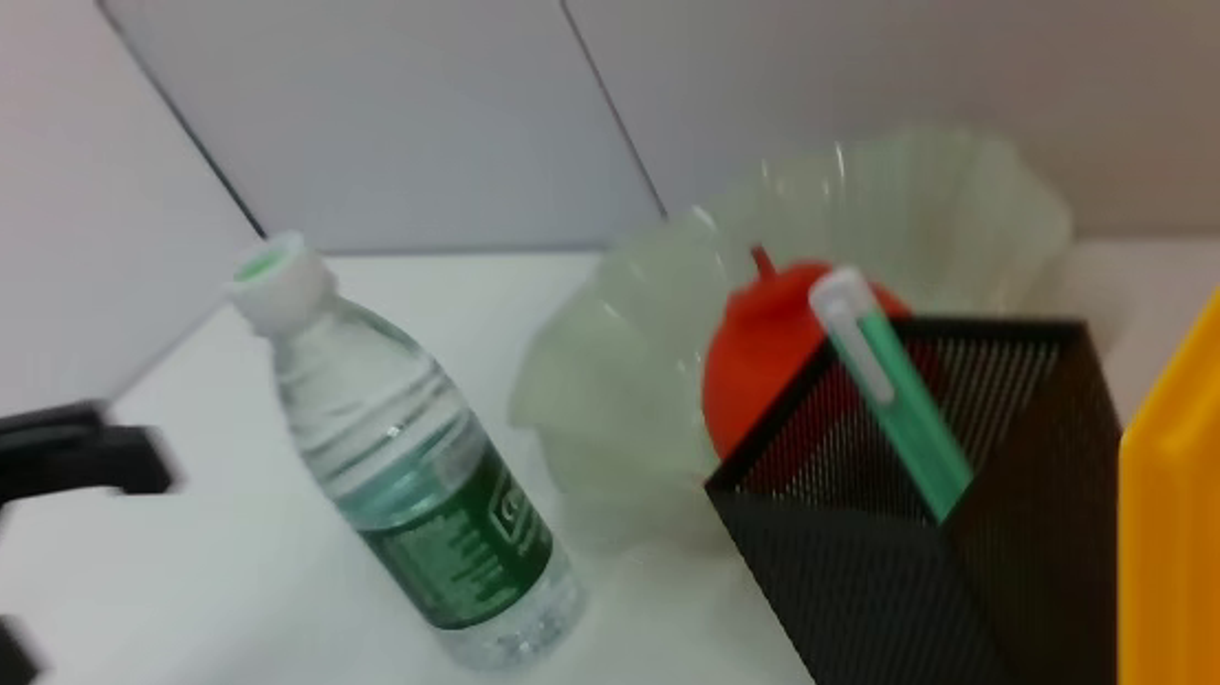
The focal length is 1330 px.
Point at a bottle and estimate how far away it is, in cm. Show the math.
Location: (432, 503)
Endpoints: (253, 258), (548, 651)
Size in pixels = sqrt((548 - 253)**2 + (651 - 258)**2) = 491 px
Actual size ~ 17.8 cm
Distance from the camera = focal length * actual size / size in pixels = 1330 * 17.8 / 491 = 48.2 cm
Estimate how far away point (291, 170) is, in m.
0.891
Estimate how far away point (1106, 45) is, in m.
0.466
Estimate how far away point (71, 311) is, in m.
0.910
